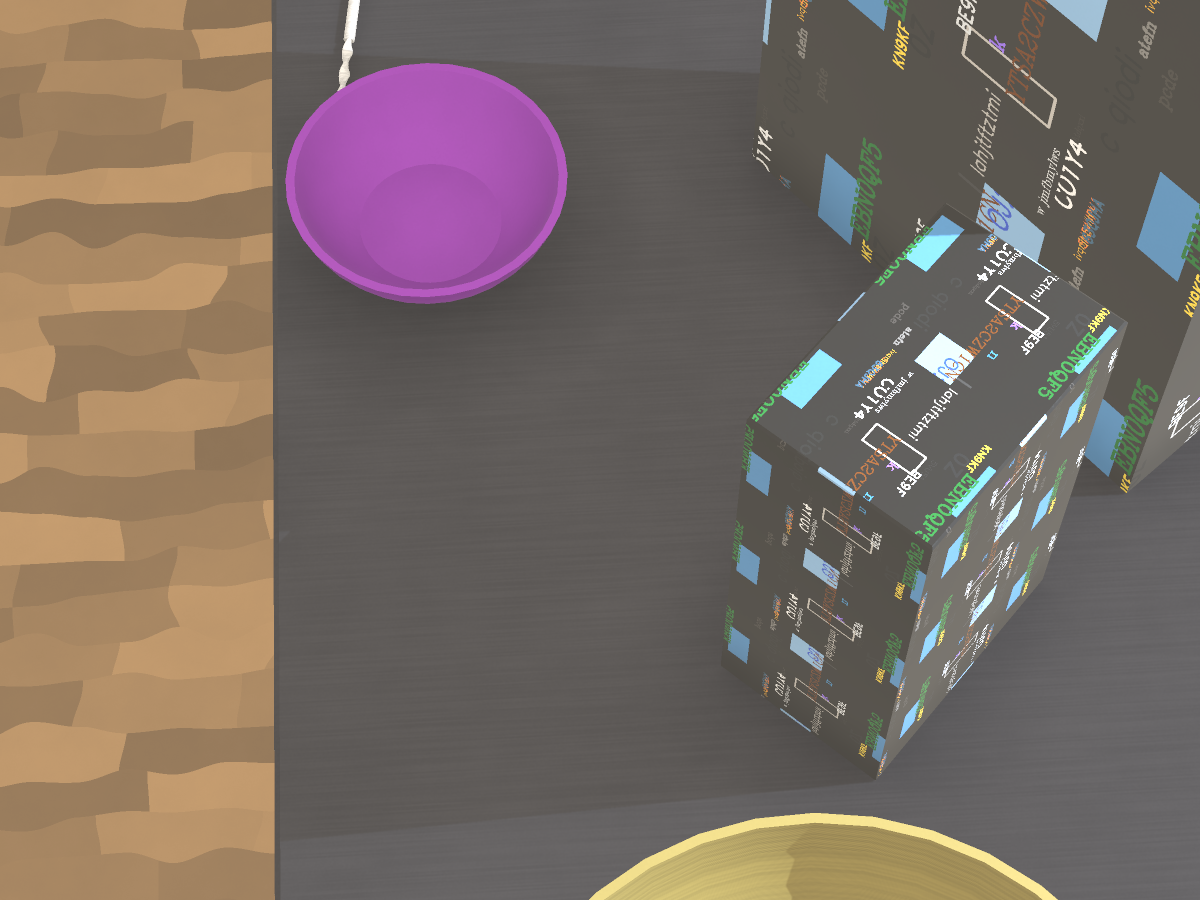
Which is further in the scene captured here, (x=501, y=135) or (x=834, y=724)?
(x=501, y=135)

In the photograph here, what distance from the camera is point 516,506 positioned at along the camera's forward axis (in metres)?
0.915

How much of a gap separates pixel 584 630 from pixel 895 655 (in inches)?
5.43

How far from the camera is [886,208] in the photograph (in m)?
0.927

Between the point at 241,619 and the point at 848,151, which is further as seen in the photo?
the point at 241,619

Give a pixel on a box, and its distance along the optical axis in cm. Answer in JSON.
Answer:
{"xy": [911, 485], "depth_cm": 73.4}

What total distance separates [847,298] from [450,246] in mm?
140

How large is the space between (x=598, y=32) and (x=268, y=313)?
84.7 centimetres

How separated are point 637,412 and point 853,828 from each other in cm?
20.1

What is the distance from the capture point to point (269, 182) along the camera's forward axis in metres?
1.875

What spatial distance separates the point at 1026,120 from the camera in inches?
32.42

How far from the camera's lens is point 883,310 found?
76.0cm

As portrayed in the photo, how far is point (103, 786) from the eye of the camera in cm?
166.3

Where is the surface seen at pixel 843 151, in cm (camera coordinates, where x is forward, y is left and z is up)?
(92.6, -8.2, 10.1)

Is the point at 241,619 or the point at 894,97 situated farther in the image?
the point at 241,619

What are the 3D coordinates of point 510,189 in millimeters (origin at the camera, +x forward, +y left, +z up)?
(967, 32, 92)

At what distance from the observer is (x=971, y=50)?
2.702ft

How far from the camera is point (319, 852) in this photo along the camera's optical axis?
85.6cm
